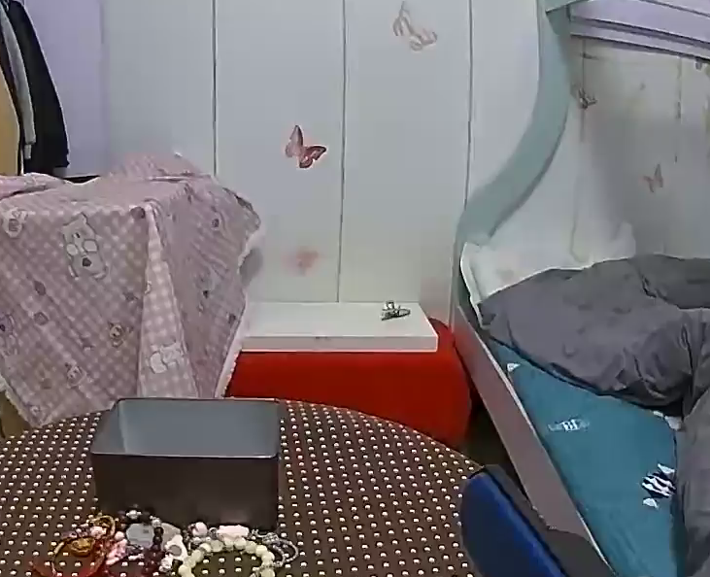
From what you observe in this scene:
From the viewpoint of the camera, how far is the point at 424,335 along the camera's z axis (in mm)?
1701

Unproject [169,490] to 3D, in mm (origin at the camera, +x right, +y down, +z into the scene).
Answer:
(-135, 153, 420)

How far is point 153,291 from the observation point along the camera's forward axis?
1.115m

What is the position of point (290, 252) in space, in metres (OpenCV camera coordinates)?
(-0.204, -0.116, 1.913)

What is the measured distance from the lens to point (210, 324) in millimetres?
1512

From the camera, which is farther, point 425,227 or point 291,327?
point 425,227

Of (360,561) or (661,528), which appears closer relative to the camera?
(360,561)

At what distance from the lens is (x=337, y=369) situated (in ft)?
5.409

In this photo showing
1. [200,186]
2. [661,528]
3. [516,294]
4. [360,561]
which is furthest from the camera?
[516,294]

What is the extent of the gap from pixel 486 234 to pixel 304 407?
139.8cm

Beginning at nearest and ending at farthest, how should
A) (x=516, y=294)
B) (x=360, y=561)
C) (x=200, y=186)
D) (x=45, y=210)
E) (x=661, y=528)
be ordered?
(x=360, y=561) → (x=661, y=528) → (x=45, y=210) → (x=200, y=186) → (x=516, y=294)

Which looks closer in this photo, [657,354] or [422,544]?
[422,544]

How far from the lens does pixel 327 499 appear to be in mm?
484

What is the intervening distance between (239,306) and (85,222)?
2.021ft

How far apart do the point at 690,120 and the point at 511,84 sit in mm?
719

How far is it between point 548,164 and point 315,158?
0.759 metres

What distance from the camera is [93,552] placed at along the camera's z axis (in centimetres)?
38.7

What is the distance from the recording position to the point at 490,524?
0.337ft

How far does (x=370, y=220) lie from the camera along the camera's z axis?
6.247ft

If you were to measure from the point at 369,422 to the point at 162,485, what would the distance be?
9.70 inches

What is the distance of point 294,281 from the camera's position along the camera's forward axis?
76.32 inches

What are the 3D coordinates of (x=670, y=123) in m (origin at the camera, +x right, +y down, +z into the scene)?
(1.146, -0.566, 1.863)

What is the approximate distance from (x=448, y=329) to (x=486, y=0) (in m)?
1.065
